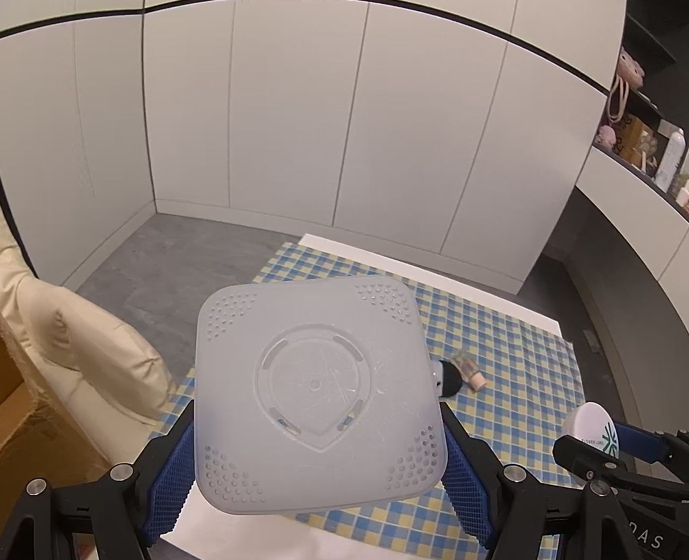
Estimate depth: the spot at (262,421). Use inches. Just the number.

3.6

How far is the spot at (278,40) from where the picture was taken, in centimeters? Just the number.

91.8

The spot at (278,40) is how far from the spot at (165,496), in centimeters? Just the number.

126.5

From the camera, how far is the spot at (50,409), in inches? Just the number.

5.4

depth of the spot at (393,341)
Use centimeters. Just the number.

10.8

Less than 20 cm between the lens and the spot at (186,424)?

yes

